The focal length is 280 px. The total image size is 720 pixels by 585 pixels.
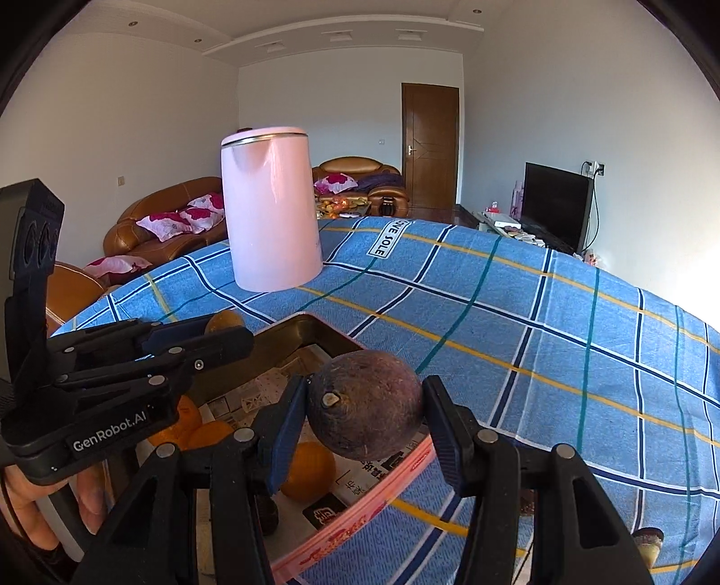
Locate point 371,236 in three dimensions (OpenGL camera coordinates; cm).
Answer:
(1.2, 11.6, -42.5)

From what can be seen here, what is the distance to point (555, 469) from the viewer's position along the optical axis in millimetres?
52

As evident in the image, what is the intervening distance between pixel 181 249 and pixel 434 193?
366.3cm

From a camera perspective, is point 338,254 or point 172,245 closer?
point 338,254

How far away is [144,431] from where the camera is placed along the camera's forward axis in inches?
2.55

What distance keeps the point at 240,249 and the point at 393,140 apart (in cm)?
407.8

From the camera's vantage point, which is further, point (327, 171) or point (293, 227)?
point (327, 171)

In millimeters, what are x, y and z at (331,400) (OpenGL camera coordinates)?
(-11, -33, -96)

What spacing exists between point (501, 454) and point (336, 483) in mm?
121

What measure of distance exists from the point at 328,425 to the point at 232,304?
283mm

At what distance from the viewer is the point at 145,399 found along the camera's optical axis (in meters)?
0.065

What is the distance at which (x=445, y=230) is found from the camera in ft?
1.267

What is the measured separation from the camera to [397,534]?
11.7 cm

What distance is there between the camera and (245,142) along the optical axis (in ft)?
0.846

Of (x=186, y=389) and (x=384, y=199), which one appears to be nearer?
(x=186, y=389)

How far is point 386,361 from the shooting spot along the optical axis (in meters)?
0.108

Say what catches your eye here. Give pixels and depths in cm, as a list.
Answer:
- dark purple fruit (366, 411): 9.4 cm

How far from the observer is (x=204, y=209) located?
2285 millimetres
